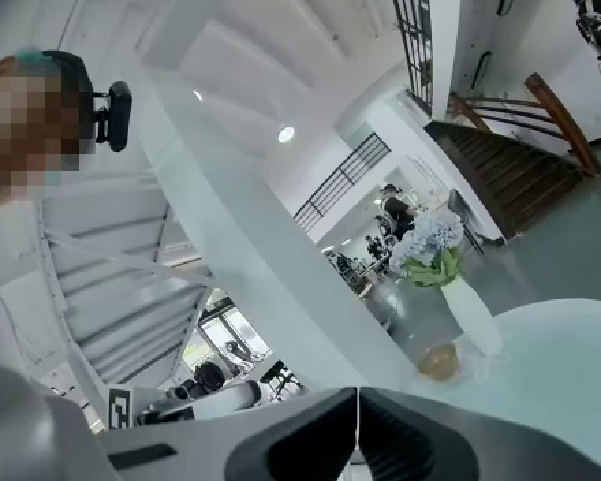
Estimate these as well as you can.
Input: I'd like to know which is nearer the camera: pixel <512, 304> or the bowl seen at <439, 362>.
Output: bowl seen at <439, 362>
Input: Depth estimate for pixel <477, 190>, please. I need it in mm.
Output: 1585
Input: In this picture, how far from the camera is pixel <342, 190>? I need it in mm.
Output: 5460
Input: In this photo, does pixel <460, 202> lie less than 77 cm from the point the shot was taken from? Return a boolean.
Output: false
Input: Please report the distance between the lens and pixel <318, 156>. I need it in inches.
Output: 223.1
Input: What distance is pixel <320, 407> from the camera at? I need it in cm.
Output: 7.2
